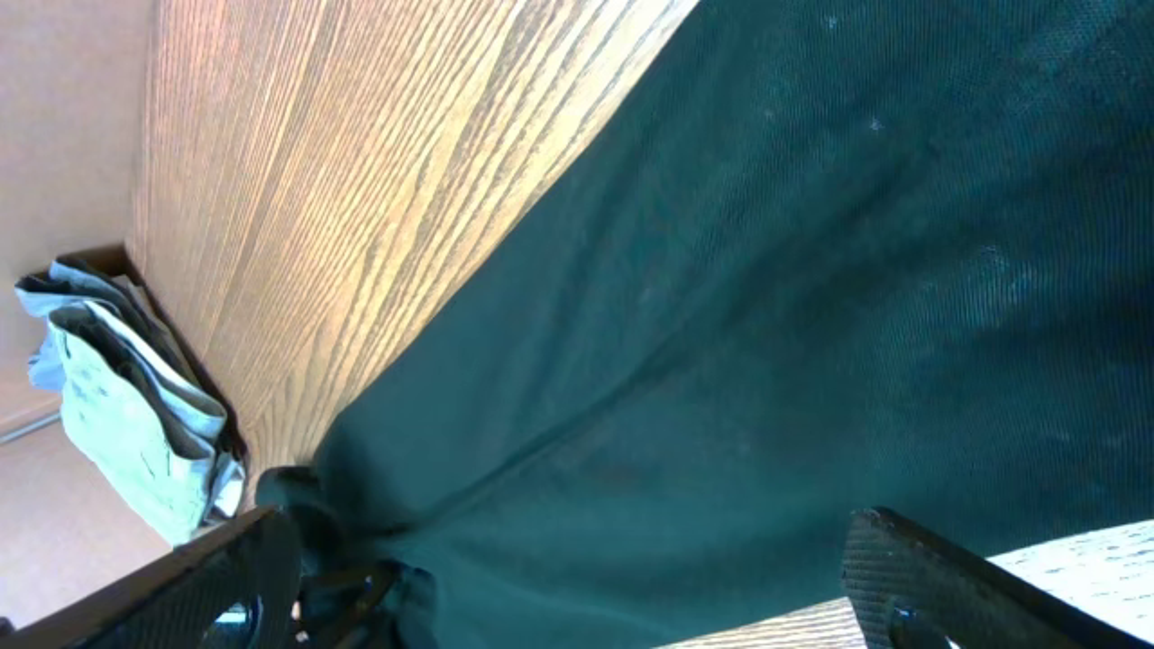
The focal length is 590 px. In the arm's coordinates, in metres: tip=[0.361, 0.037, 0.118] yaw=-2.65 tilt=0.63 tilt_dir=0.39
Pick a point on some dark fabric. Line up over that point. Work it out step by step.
Dark fabric: pixel (799, 323)
Spot straight below the gripper: (800, 317)
Gap right in the image ~ 0.000 m
Gap up in the image ~ -0.002 m
Image right, in the arm's axes = (cos(yaw), sin(yaw)) = (cos(-2.65), sin(-2.65)) = (-0.882, -0.472)
Image up, in the arm's axes = (-sin(yaw), cos(yaw)) = (0.472, -0.882)
Move = gap right * image right + gap up * image up = 0.000 * (-0.882, -0.472) + (-0.002) * (0.472, -0.882) = (-0.001, 0.002) m
Goal = tip + move = (0.361, 0.037) + (-0.001, 0.002) = (0.360, 0.039) m
Length of the move = sqrt((-0.001)**2 + 0.002**2) = 0.002 m
Lined up to begin with (within 0.02 m)? 0.002 < 0.02, so yes
